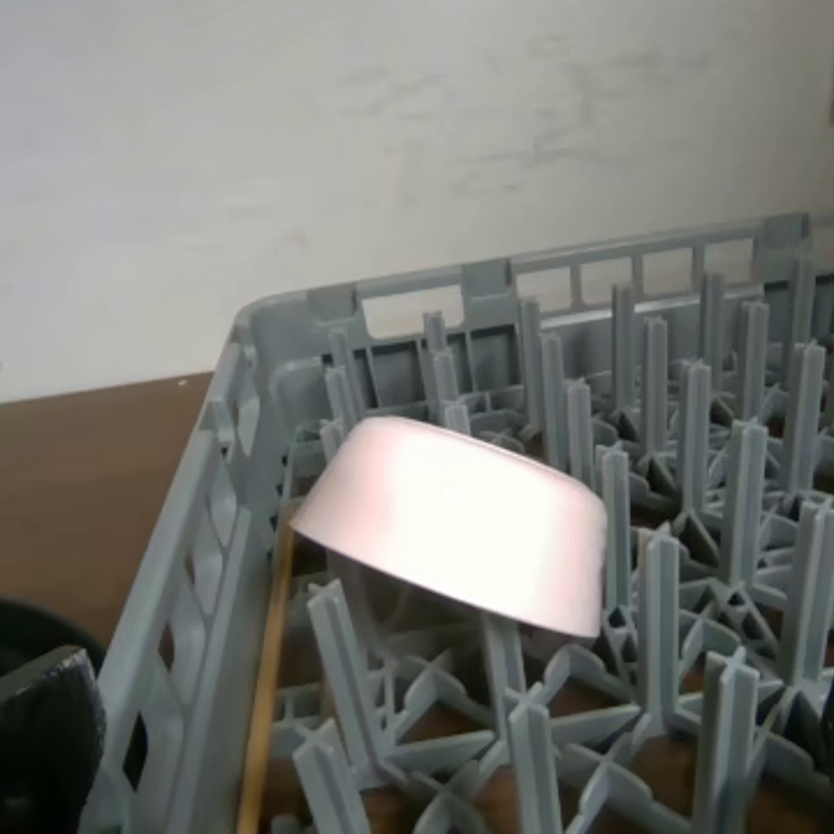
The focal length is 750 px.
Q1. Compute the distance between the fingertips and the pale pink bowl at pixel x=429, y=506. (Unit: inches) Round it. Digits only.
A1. 6

